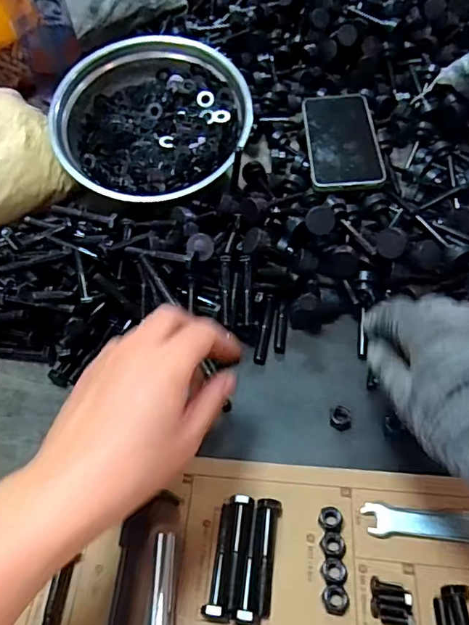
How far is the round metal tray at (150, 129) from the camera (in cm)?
57.2
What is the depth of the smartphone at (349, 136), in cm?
58.1
